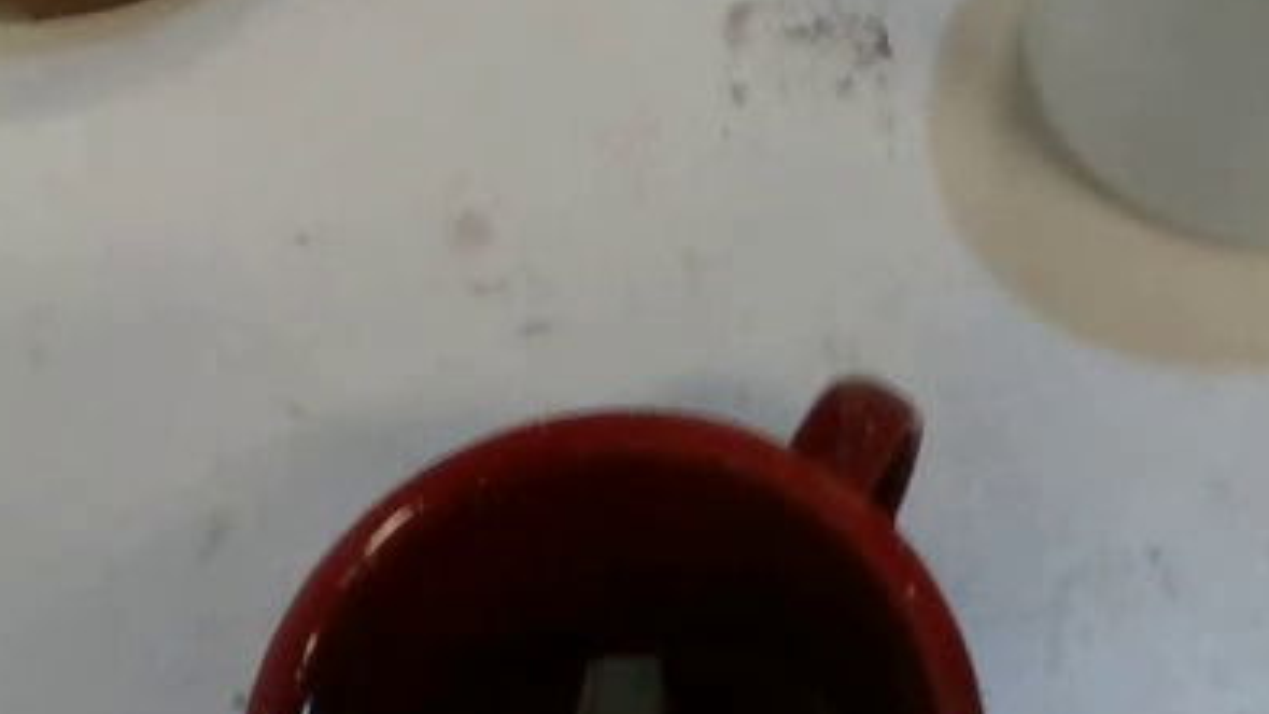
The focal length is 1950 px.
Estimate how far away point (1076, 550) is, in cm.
35.6
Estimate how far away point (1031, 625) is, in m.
0.35
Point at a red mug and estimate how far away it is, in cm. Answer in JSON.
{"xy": [715, 550], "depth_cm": 30.3}
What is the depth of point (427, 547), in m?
0.28
